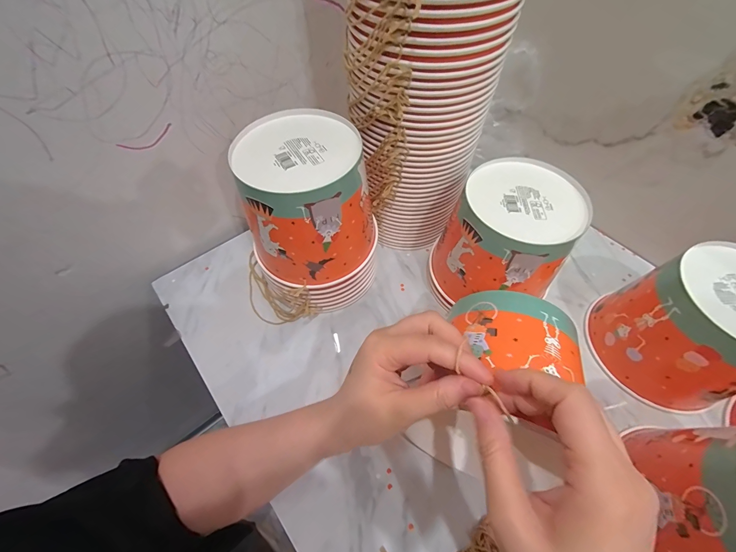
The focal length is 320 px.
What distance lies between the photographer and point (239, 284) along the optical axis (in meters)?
0.469

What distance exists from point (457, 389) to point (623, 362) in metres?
0.290

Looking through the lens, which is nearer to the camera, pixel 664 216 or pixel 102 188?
pixel 102 188

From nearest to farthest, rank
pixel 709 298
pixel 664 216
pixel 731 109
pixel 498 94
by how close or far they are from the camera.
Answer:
pixel 709 298, pixel 731 109, pixel 664 216, pixel 498 94

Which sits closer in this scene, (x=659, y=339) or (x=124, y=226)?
(x=659, y=339)

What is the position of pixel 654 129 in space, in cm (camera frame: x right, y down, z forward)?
(35.9, -18.3, 40.3)

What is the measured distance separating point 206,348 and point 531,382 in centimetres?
38.5

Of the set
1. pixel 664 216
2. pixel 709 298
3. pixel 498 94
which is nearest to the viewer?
pixel 709 298

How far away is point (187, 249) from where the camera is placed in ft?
1.622

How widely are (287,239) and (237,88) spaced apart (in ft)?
0.676

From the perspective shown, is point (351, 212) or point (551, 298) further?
point (551, 298)

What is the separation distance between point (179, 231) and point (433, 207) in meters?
0.365

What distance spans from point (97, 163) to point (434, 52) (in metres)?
0.366

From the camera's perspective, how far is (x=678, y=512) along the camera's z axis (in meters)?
0.257

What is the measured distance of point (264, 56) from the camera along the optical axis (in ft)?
1.247

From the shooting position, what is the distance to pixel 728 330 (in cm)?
29.6

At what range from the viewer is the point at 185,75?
0.345m

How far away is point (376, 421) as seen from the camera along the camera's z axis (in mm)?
230

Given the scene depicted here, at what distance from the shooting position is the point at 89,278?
16.96 inches

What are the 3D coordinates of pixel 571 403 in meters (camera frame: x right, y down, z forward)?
(0.106, 0.066, 0.167)

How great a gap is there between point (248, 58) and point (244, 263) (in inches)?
10.41

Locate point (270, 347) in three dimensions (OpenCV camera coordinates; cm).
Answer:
(-12.6, 9.3, 41.8)

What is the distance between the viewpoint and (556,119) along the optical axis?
1.616 feet
